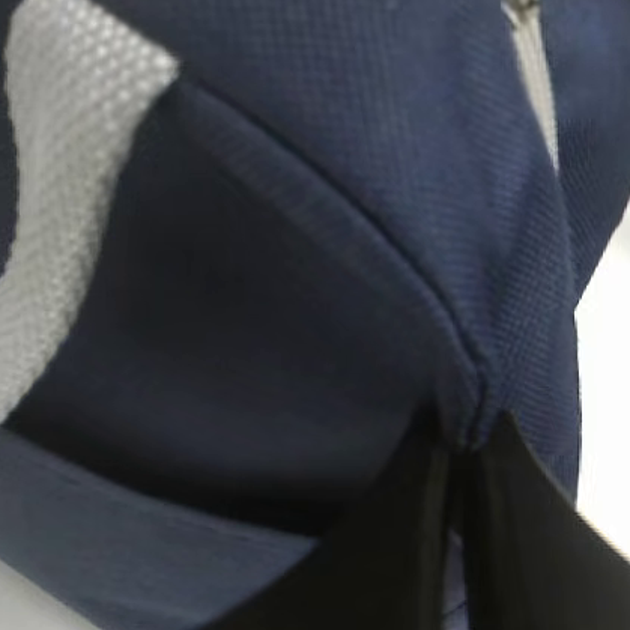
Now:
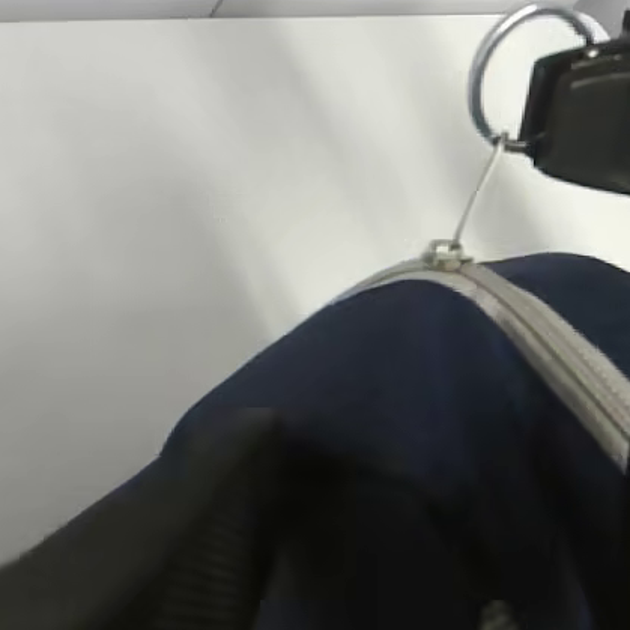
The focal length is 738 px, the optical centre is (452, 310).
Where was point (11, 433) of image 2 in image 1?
out of view
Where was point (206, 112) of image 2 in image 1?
out of view
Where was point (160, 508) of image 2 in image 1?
on the gripper
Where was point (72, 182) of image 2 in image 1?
out of view
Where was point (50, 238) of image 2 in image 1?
out of view
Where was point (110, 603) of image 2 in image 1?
on the gripper
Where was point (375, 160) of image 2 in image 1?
out of view
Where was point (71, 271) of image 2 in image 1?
out of view
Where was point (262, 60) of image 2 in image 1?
out of view
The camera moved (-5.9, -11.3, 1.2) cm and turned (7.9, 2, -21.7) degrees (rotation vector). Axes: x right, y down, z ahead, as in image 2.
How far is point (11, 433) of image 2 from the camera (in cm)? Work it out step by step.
Same point in image 1: out of view, so can't triangulate
Depth by eye ≈ 27.4 cm
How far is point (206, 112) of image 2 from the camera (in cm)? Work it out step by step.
Same point in image 1: out of view, so can't triangulate
Depth by eye ≈ 38.7 cm
